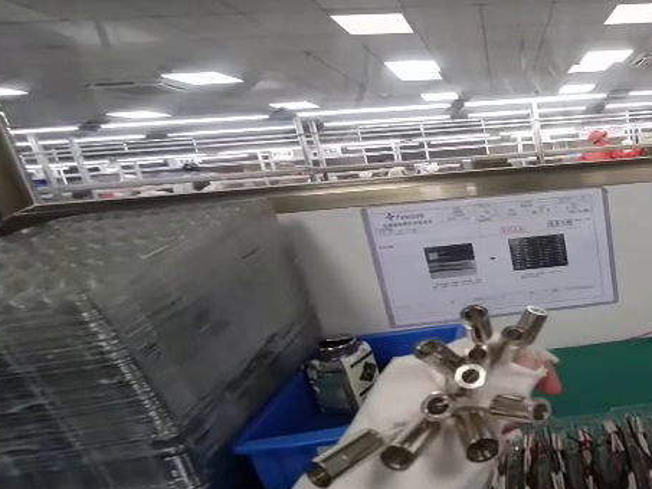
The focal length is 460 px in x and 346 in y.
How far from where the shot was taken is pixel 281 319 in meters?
0.578

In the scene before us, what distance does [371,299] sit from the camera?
0.658m

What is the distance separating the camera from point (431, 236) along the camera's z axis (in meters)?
0.602

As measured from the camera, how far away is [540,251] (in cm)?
56.0

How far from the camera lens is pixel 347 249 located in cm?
64.5

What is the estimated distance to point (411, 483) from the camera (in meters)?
0.139

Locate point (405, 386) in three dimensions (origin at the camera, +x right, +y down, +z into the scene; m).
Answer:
(0.025, 0.066, 0.167)

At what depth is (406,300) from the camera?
64.2cm

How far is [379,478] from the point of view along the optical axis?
14.5cm

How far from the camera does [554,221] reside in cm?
53.9
